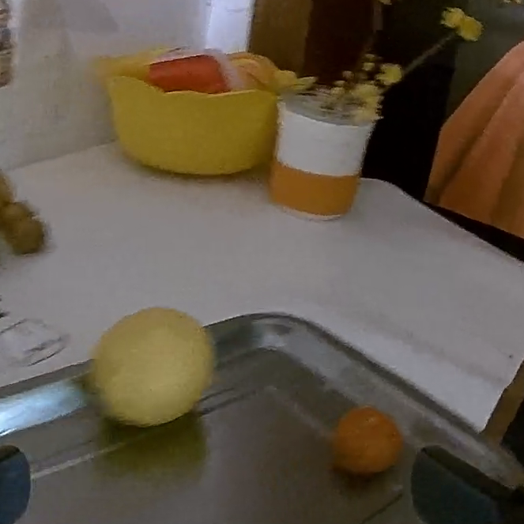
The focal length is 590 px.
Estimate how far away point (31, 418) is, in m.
0.279
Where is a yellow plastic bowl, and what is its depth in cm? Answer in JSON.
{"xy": [184, 133], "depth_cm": 51.1}
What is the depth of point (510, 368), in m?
0.361
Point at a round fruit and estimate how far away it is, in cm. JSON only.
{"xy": [154, 362], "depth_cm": 26.4}
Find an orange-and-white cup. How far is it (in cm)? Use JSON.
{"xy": [321, 148], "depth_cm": 47.6}
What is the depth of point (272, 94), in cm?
50.5
